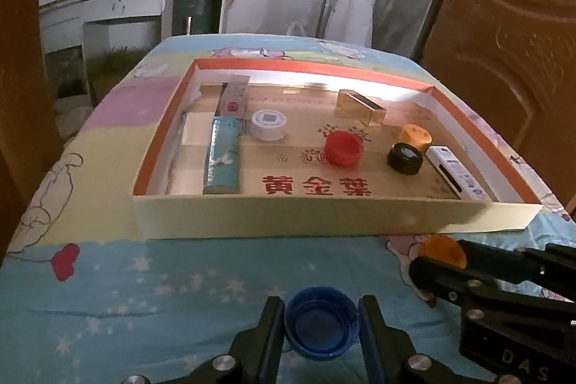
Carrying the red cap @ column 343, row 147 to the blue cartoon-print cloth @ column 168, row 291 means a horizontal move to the left in the frame.
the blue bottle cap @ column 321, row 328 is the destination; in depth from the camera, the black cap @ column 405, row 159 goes closer
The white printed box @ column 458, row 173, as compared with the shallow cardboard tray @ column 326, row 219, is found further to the right in the image.
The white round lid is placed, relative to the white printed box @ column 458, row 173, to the left in this shot.
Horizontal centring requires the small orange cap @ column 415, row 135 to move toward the left.
